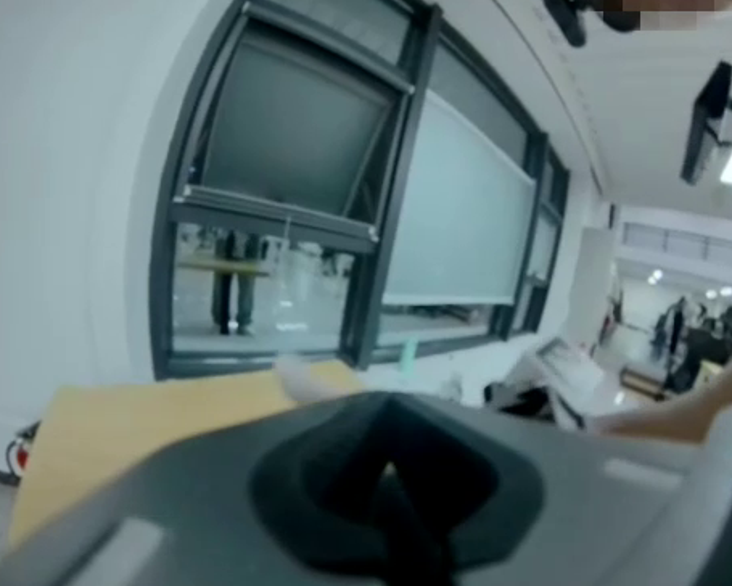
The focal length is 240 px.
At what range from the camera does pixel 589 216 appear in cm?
213.4

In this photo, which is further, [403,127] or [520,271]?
[520,271]

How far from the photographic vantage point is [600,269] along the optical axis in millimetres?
1829

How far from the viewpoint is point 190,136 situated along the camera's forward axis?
0.619 meters

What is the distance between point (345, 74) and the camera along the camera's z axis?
86.9cm

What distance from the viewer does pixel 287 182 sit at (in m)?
1.042

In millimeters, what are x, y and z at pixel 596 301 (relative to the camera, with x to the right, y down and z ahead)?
(2320, 138, 1848)

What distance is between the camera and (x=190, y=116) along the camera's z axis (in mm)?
587

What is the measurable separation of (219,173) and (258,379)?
0.891 metres

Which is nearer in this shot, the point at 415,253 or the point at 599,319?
the point at 415,253

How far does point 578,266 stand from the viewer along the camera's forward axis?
2016 mm

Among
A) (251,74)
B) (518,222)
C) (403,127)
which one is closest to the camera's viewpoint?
(251,74)

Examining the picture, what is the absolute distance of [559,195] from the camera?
215.4 cm

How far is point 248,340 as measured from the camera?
47.10 inches

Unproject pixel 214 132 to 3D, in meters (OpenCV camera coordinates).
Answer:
(-0.642, -0.644, 0.803)

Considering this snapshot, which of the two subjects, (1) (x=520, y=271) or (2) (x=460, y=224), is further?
(1) (x=520, y=271)

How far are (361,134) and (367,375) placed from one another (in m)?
1.228

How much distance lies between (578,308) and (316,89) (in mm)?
2898

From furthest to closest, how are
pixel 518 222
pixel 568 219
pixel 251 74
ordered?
1. pixel 568 219
2. pixel 518 222
3. pixel 251 74

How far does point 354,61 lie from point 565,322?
9.387 feet

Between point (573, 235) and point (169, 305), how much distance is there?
3.384m

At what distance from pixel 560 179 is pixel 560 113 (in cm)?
99.1

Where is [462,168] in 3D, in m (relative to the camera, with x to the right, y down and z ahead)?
(0.609, -0.796, 1.348)
